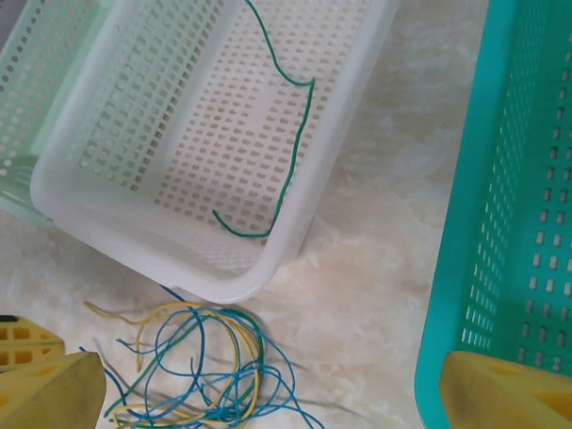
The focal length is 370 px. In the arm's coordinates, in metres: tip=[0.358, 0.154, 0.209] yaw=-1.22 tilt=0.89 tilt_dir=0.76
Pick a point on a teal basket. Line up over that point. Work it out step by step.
Teal basket: pixel (501, 299)
Going straight down, the gripper lands at: (393, 365)
Offset right in the image ≈ 0.073 m
Offset up in the image ≈ 0.039 m
Image right, in the arm's axes = (cos(yaw), sin(yaw)) = (cos(-1.22), sin(-1.22)) = (0.344, -0.939)
Image up, in the arm's axes = (-sin(yaw), cos(yaw)) = (0.939, 0.344)
Move = offset right × image right + offset up × image up = 0.073 × (0.344, -0.939) + 0.039 × (0.939, 0.344) = (0.062, -0.055) m
Target = tip + move = (0.358, 0.154) + (0.062, -0.055) = (0.420, 0.099) m
Length of the move = √(0.062² + (-0.055)²) = 0.083 m
Lined up before moving (within 0.02 m)? 0.083 ≥ 0.02, so no
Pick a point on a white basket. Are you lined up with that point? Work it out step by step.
White basket: pixel (174, 127)
Going straight down, the gripper lands at: (393, 365)
Offset right in the image ≈ -0.200 m
Offset up in the image ≈ 0.244 m
Image right, in the arm's axes = (cos(yaw), sin(yaw)) = (cos(-1.22), sin(-1.22)) = (0.344, -0.939)
Image up, in the arm's axes = (-sin(yaw), cos(yaw)) = (0.939, 0.344)
Move = offset right × image right + offset up × image up = -0.200 × (0.344, -0.939) + 0.244 × (0.939, 0.344) = (0.160, 0.272) m
Target = tip + move = (0.358, 0.154) + (0.160, 0.272) = (0.518, 0.426) m
Length of the move = √(0.160² + 0.272²) = 0.316 m
Lined up (within 0.02 m)? 0.316 ≥ 0.02, so no
